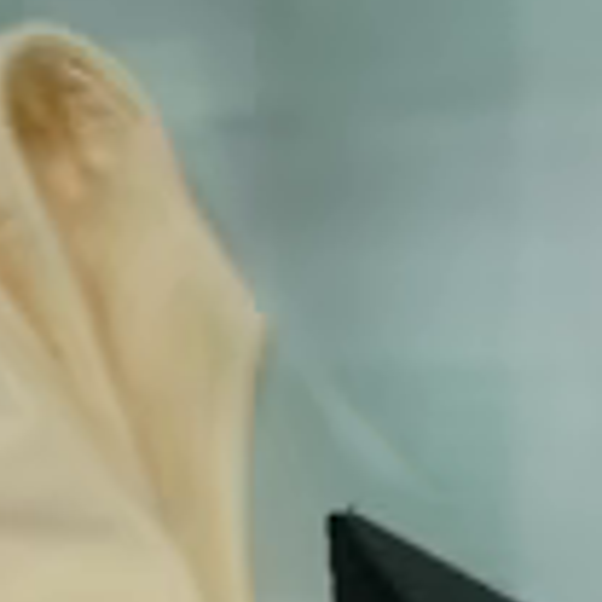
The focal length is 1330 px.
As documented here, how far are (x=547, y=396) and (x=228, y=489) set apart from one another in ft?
0.17

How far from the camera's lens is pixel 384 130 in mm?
207

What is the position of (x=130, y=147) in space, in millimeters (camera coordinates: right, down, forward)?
(-28, -25, 219)

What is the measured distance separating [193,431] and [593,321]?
0.06 metres

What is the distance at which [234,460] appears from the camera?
0.718 ft

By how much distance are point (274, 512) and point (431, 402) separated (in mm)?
33

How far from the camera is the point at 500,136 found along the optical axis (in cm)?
20.1

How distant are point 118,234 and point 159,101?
0.02 m

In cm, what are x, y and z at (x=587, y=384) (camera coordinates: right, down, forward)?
(4.0, 1.2, 20.0)

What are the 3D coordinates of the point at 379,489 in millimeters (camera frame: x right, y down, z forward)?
(12, 30, 214)

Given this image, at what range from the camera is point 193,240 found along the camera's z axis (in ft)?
0.71

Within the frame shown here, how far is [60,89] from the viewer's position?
0.22 meters

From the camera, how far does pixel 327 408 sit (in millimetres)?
213

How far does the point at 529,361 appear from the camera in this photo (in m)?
0.20

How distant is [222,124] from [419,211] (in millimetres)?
35

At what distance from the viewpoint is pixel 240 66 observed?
21.3cm

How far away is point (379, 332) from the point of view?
0.690 feet

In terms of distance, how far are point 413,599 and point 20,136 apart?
102 mm
